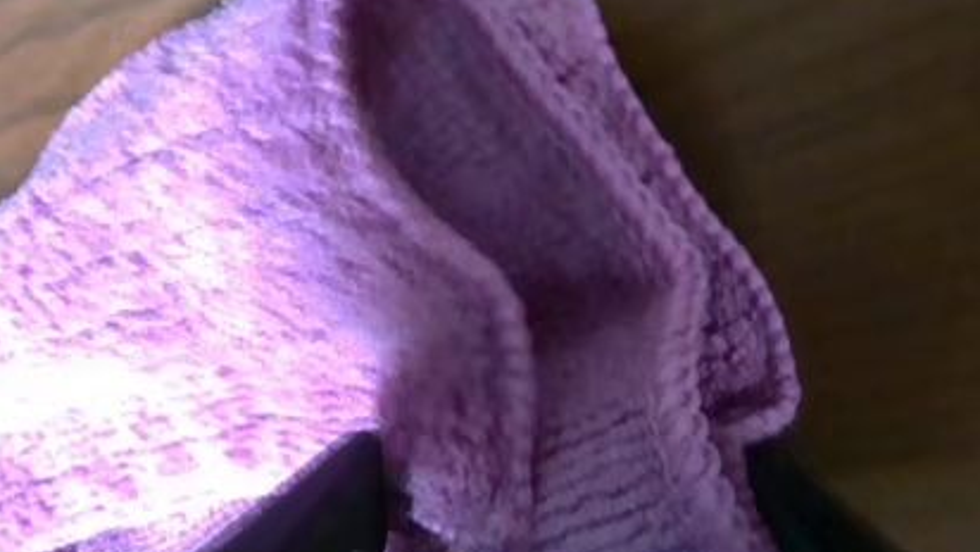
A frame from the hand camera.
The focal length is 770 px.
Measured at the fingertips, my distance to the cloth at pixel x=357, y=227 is 4.2cm.
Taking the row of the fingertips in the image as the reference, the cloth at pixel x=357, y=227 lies above it.
